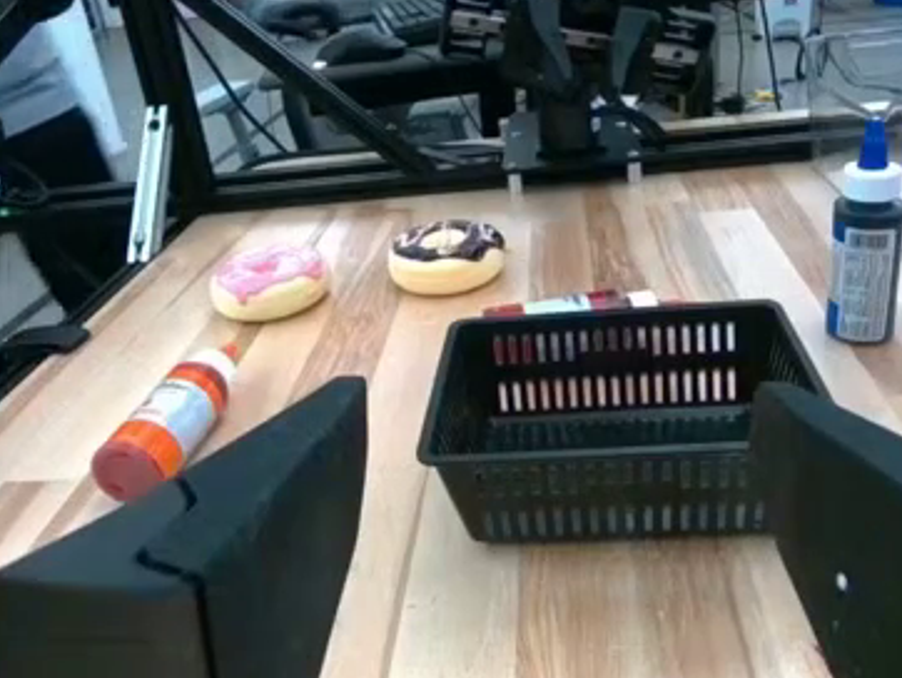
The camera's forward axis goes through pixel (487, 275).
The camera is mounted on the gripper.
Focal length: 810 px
**Question:** where is the pink-iced doughnut relative to the camera? answer as x, y, z in cm, using x right, y down, z forward.
**Answer:** (-14.7, 0.4, 54.5)

